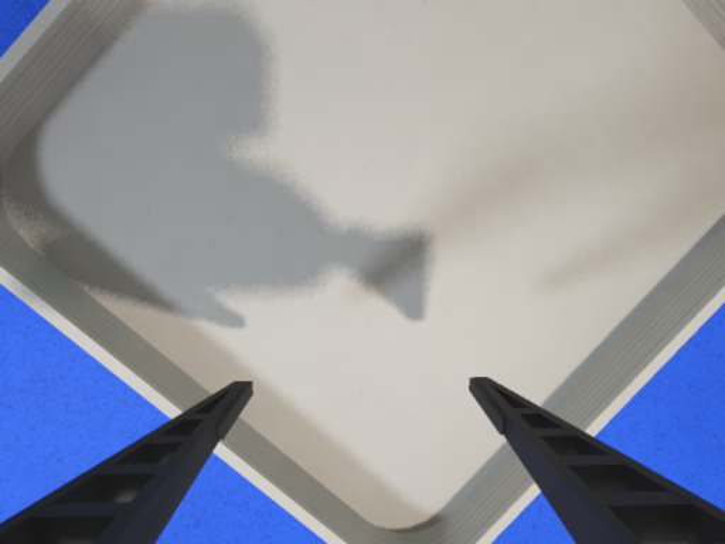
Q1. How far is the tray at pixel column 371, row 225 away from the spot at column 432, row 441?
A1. The 3D distance between the tray at pixel column 371, row 225 and the spot at column 432, row 441 comes to 0.108m.

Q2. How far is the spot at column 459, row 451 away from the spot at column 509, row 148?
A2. The 3D distance between the spot at column 459, row 451 and the spot at column 509, row 148 comes to 0.146m.

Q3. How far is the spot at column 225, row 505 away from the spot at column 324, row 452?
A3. The 3D distance between the spot at column 225, row 505 and the spot at column 324, row 452 comes to 0.055m.

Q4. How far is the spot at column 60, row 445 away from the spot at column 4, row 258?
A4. The 3D distance between the spot at column 60, row 445 and the spot at column 4, row 258 comes to 0.091m.

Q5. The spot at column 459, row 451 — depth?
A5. The range from the camera to the spot at column 459, row 451 is 0.183m.

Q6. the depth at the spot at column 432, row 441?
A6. In this image, the depth of the spot at column 432, row 441 is roughly 0.181m.

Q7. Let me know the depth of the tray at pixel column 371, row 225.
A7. The distance between the lens and the tray at pixel column 371, row 225 is 0.169m.

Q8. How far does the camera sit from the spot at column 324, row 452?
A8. From the lens, the spot at column 324, row 452 is about 0.179m away.

